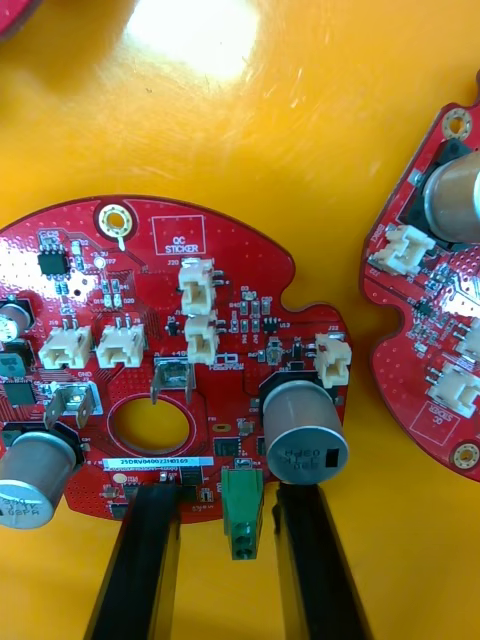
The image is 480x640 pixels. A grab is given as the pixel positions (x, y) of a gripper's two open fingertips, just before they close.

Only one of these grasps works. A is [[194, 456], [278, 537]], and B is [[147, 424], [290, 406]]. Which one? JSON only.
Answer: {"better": "A", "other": "misses"}

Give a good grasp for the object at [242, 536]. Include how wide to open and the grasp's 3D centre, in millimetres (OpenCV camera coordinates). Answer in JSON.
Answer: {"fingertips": [[179, 501], [299, 502]], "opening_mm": 31, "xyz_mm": [3, 50, 102]}

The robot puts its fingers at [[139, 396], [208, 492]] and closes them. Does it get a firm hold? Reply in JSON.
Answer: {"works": false, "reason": "misses"}

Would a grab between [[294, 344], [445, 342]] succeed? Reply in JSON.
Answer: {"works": false, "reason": "slips"}

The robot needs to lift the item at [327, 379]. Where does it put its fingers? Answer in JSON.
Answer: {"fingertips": [[211, 389], [386, 394]]}

